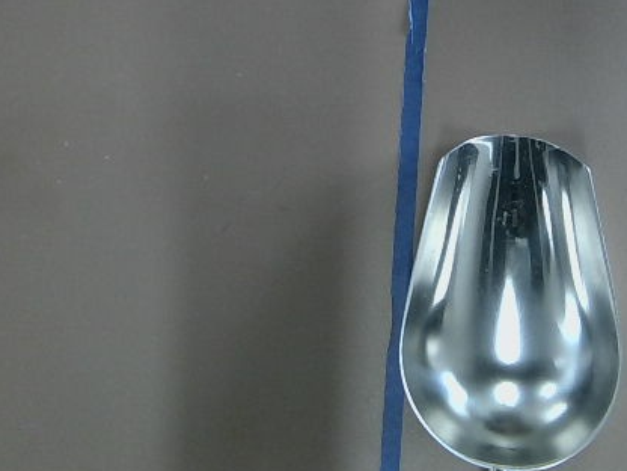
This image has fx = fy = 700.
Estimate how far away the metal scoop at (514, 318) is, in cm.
32.1
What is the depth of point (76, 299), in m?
0.368
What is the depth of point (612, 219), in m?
0.343
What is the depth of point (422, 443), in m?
0.354
